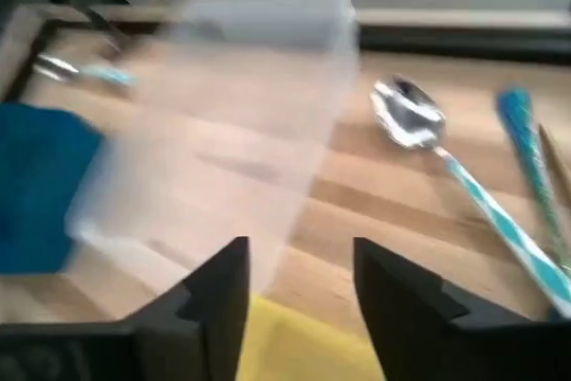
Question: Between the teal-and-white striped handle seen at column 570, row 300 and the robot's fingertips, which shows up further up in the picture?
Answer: The robot's fingertips.

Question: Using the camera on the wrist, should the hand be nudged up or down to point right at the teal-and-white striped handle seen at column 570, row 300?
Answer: Down.

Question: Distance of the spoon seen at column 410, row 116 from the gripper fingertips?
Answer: 192 mm.

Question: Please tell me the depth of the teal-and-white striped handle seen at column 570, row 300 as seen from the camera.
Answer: 191 mm.

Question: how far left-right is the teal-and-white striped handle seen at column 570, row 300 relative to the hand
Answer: Right by 157 mm.

